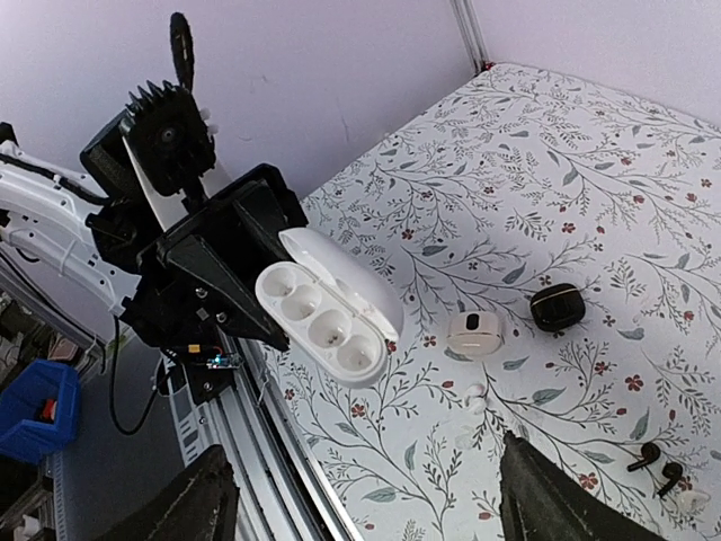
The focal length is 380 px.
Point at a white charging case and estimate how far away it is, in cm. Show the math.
Position in the image: (336, 309)
Opposite edges: (299, 345), (359, 265)
Apparent span = √((359 - 299)² + (345 - 265)²) = 100 px
Real span ≈ 3.8 cm
Distance from the camera = focal length × real span / apparent span = 380 × 3.8 / 100 = 14.4 cm
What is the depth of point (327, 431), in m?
0.376
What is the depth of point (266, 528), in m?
0.327
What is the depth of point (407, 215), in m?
0.528
